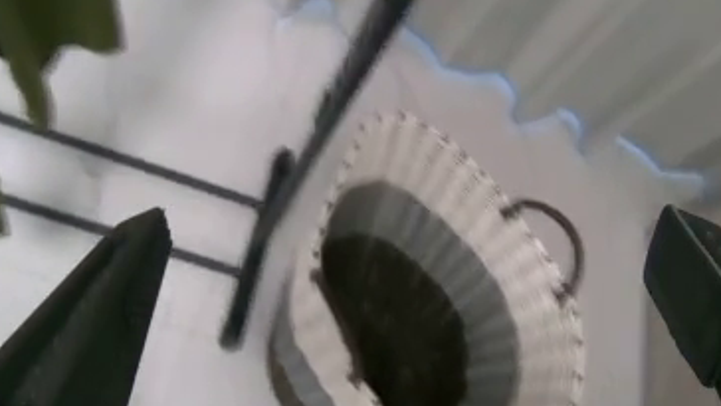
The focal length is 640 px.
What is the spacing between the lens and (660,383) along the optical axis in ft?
4.49

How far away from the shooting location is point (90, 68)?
123.4 cm

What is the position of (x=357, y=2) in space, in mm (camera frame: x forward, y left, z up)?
(1371, 7, 417)

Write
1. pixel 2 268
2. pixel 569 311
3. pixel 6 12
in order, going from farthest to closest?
pixel 2 268 → pixel 569 311 → pixel 6 12

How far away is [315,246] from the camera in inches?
30.11

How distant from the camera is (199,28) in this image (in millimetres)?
1342

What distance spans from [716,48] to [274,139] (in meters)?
0.86

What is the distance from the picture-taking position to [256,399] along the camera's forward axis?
1.10 metres

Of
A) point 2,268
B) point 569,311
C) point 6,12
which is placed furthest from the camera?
point 2,268

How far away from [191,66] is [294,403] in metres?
0.70

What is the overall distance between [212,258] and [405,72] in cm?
62.4

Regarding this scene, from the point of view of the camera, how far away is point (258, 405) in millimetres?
1102

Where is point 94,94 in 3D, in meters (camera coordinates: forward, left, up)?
(1.217, 0.502, 0.204)

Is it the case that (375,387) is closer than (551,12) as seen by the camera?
Yes

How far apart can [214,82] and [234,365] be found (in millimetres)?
565

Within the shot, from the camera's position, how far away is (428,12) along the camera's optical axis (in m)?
1.43

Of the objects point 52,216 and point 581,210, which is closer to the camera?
point 52,216

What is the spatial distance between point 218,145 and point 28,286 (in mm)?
422

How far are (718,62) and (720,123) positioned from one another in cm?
23.7

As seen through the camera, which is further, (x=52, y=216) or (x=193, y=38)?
(x=193, y=38)

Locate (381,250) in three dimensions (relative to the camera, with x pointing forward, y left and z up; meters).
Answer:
(1.127, -0.036, -0.085)

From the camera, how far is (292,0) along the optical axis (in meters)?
1.37

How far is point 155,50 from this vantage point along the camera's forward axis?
1.29m
